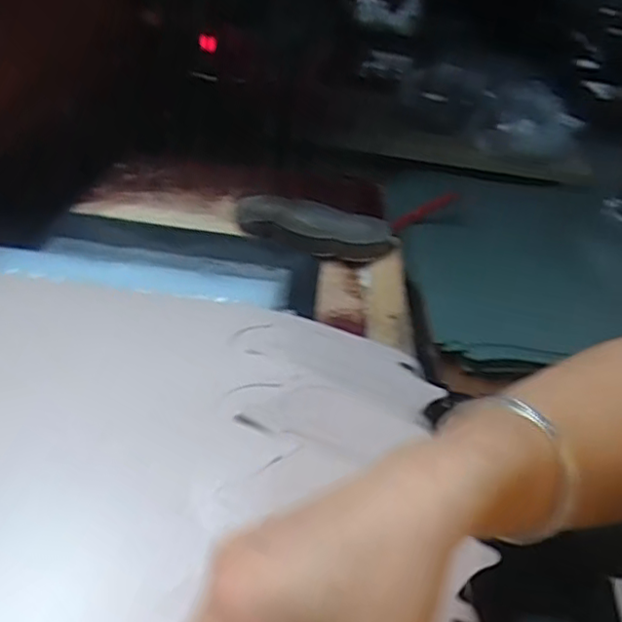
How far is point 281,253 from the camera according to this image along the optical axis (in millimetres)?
711

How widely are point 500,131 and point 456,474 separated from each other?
1.857m

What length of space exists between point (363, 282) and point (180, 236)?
0.228 metres

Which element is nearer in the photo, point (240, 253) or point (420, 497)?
point (420, 497)

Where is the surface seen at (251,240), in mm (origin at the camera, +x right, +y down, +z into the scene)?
(-72, -85, 746)

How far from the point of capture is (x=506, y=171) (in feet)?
6.560

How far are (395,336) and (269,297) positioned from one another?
0.408 ft

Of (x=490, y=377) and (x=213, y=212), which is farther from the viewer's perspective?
(x=490, y=377)

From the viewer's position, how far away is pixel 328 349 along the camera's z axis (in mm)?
511

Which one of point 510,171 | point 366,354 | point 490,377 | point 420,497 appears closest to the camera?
point 420,497

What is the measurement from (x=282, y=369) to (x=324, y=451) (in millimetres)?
78

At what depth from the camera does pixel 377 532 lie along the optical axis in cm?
20.1

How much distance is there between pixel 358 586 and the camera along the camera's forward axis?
19.0 centimetres

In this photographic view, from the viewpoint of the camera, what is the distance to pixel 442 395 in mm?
516

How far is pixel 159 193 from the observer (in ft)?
2.712

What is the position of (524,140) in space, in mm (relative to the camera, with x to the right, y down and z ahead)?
(675, -536, 1954)

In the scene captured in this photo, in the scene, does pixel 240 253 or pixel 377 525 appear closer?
pixel 377 525

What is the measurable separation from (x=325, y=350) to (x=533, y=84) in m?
1.905

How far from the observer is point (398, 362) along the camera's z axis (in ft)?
1.752

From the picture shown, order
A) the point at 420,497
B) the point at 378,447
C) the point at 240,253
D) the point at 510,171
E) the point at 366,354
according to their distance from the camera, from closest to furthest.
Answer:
the point at 420,497 → the point at 378,447 → the point at 366,354 → the point at 240,253 → the point at 510,171

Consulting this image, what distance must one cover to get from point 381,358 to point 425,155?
1.646 meters

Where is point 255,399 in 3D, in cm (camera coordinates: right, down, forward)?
(-3.8, 6.1, 43.1)

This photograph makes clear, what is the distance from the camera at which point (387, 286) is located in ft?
2.249
